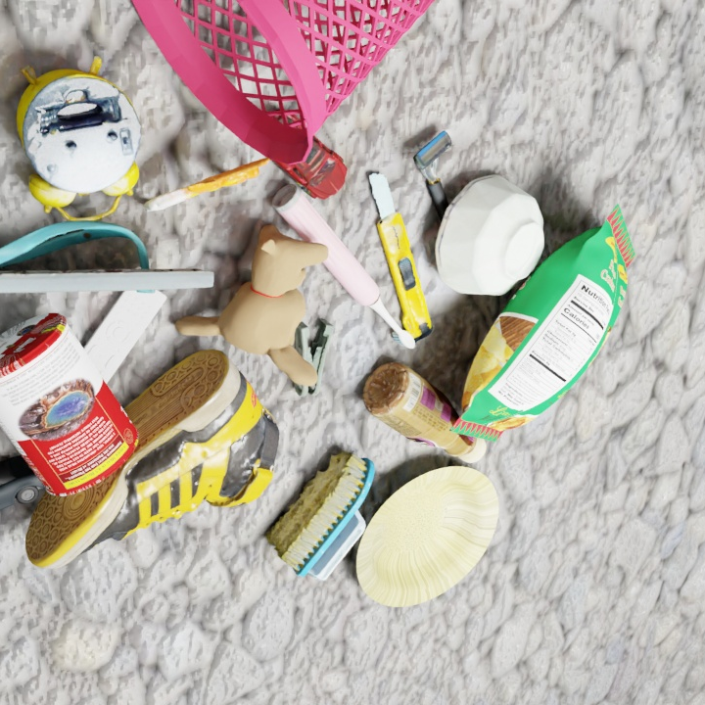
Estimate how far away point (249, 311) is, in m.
0.71
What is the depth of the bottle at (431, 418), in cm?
92.5
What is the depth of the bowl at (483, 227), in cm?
84.7
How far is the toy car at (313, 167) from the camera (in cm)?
74.8
